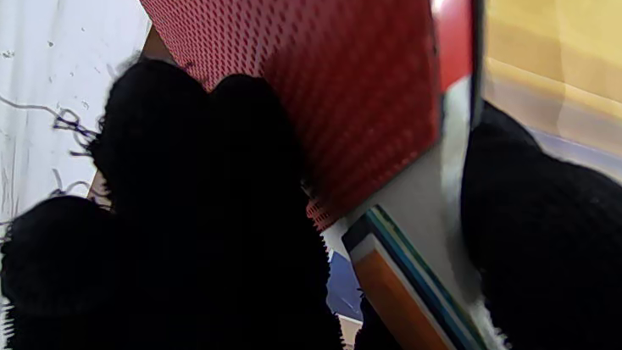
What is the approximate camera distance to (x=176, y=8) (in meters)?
0.13

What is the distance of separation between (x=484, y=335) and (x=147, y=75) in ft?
0.25

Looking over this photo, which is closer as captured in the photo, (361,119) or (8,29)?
(361,119)

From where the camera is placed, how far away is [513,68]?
0.57 m

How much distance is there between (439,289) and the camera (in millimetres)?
83

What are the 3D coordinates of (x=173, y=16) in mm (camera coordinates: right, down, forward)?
(-41, -47, 139)

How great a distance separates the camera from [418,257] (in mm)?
85

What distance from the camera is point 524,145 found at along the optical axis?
0.08m

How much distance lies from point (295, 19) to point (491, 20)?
56.1 cm

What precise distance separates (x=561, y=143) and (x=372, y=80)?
576 mm

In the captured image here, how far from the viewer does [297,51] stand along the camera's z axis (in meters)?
0.09

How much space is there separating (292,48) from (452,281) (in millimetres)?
52

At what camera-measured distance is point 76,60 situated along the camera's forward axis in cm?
35.6

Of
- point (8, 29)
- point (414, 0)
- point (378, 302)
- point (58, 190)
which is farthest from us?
point (58, 190)

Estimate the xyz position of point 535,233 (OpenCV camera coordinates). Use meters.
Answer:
(0.031, 0.008, 0.064)

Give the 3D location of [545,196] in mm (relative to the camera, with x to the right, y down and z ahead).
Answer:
(33, 3, 65)

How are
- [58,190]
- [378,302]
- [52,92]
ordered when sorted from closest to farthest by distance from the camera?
[378,302] < [52,92] < [58,190]

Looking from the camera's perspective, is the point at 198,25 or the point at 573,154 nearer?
the point at 198,25

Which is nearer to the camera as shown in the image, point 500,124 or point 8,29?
point 500,124

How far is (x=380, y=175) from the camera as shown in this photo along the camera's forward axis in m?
0.08

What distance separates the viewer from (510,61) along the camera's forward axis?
1.875 ft

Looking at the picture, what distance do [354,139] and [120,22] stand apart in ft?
1.28
